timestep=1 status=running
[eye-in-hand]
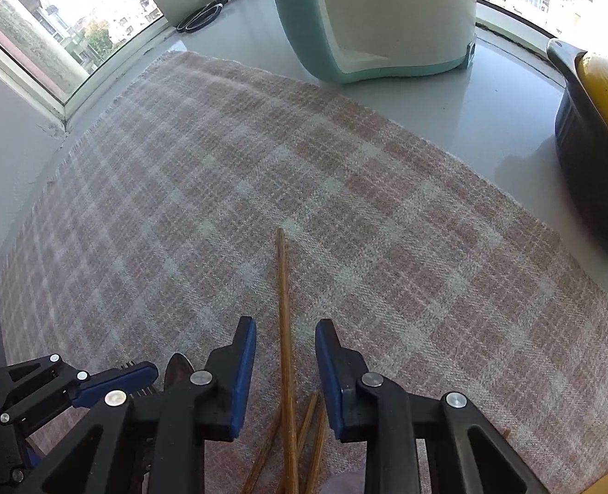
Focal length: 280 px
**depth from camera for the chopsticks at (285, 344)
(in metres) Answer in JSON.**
{"result_m": 0.145}

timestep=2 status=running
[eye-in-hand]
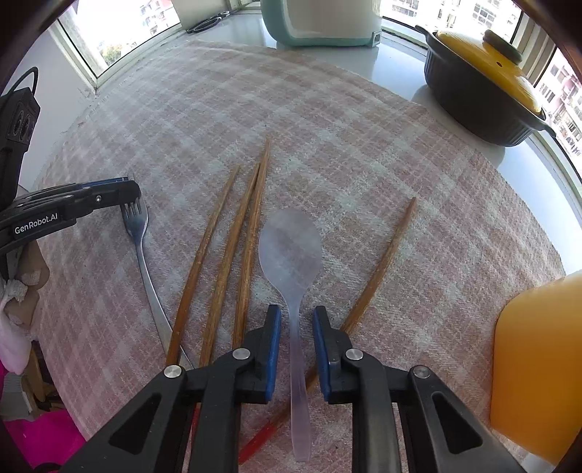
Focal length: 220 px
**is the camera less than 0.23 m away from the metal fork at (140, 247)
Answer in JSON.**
{"result": true}

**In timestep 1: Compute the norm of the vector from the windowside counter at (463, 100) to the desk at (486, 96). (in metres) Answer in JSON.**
{"result_m": 0.027}

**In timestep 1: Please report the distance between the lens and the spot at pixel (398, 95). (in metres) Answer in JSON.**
{"result_m": 0.194}

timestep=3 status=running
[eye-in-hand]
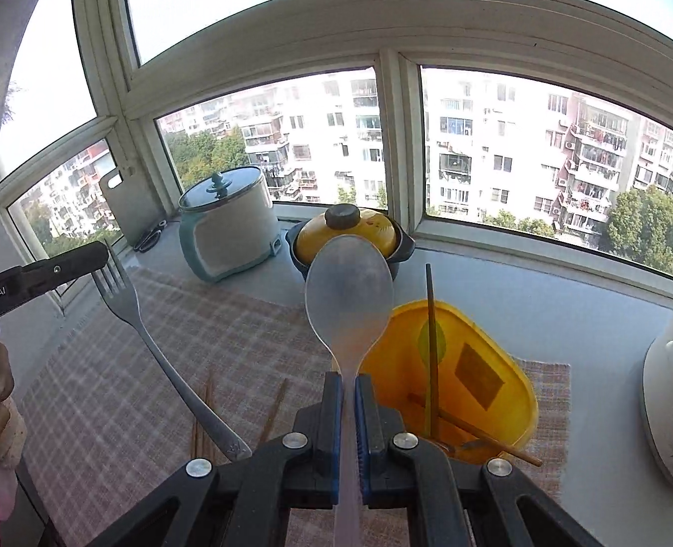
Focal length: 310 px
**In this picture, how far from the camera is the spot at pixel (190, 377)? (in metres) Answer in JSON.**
{"result_m": 0.383}

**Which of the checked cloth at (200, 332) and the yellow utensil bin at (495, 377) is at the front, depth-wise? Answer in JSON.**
{"result": "yellow utensil bin"}

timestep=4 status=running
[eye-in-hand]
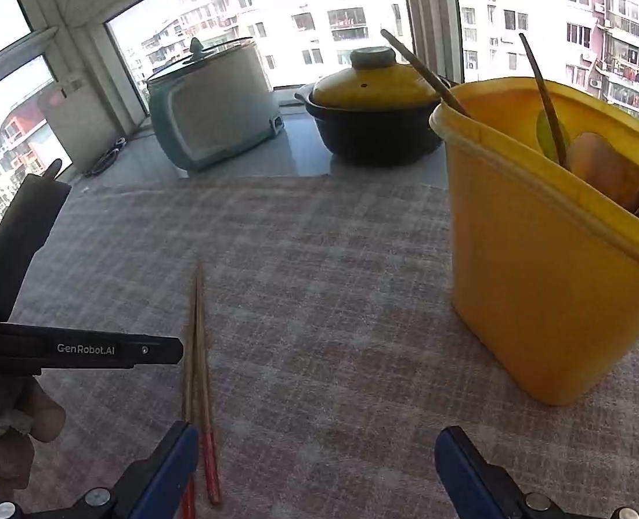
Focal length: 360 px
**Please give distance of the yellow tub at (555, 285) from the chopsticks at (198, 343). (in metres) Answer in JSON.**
{"result_m": 0.234}

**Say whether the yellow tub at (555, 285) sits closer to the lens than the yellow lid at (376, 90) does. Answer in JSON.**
{"result": true}

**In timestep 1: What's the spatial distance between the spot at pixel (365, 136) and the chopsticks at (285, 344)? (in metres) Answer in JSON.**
{"result_m": 0.145}

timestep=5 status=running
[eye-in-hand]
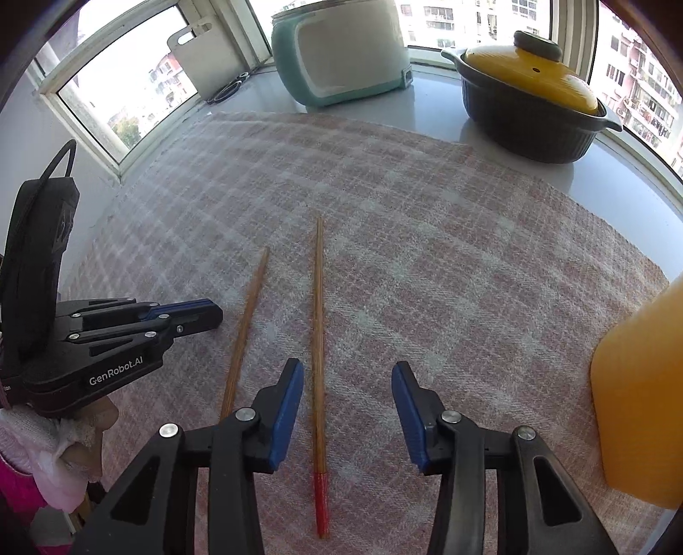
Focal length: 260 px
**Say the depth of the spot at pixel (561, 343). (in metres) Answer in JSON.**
{"result_m": 0.121}

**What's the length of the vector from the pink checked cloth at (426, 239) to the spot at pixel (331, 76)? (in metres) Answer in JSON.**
{"result_m": 0.238}

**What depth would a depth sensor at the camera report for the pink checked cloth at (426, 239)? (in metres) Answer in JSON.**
{"result_m": 0.169}

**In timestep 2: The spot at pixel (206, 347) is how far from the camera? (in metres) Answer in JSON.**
{"result_m": 0.123}

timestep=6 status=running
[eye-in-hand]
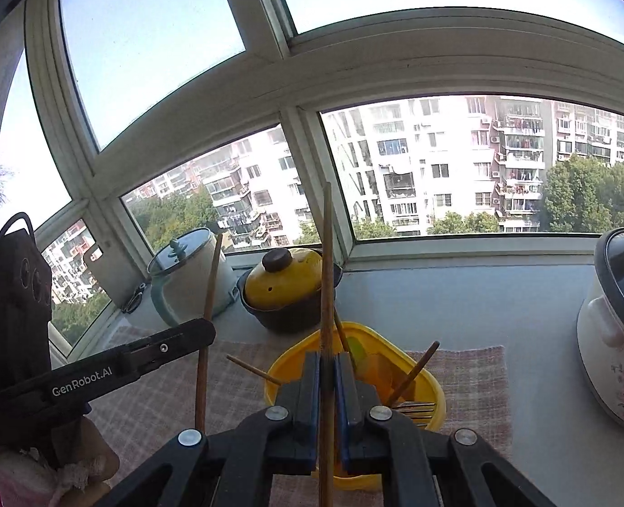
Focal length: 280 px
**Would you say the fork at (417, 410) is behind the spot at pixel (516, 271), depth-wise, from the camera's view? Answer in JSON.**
{"result": false}

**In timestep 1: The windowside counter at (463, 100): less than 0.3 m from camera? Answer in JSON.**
{"result": true}

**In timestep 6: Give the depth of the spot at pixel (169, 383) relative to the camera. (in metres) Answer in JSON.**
{"result_m": 0.434}

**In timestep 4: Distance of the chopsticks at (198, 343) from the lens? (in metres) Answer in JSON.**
{"result_m": 0.252}

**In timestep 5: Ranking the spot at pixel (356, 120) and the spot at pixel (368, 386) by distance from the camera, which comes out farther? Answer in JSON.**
{"result": "spot at pixel (356, 120)"}

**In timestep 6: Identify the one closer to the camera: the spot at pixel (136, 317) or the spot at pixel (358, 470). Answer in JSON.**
{"result": "spot at pixel (358, 470)"}

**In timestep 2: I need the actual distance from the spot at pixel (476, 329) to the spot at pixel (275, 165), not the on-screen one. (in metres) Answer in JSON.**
{"result_m": 0.189}

